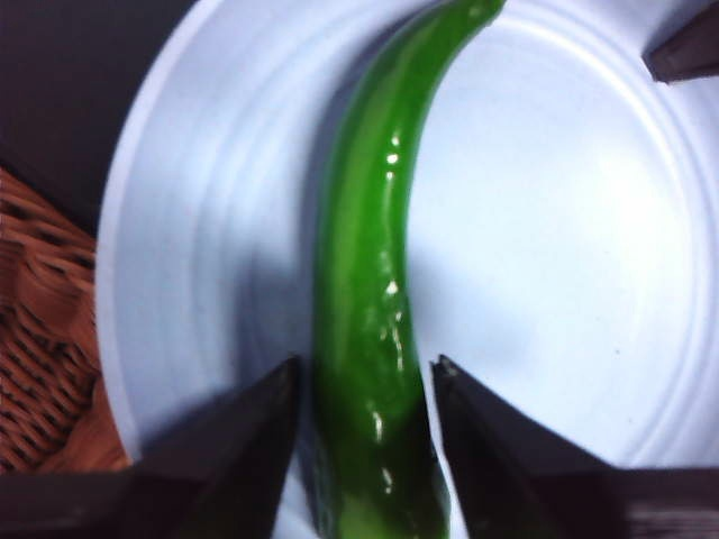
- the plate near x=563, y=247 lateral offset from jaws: Right by 65 mm.
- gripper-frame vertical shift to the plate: Up by 19 mm.
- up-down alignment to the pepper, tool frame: Down by 14 mm.
